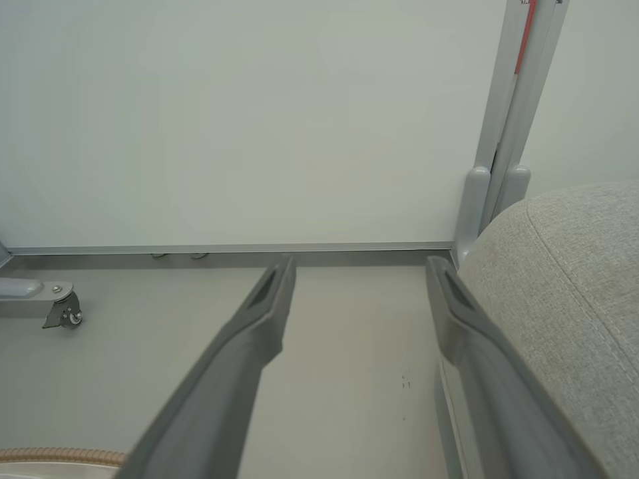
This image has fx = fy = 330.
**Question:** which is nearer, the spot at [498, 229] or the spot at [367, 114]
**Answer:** The spot at [498, 229]

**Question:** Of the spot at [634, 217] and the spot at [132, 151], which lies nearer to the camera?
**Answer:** The spot at [634, 217]

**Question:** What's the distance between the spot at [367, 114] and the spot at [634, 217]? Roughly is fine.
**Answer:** Around 36cm

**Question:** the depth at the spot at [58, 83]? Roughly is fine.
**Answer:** Around 50cm

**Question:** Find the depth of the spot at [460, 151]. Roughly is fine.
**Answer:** Around 51cm

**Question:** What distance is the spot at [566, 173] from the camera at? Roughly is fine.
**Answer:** Around 51cm

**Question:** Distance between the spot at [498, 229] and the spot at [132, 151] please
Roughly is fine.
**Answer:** Around 56cm

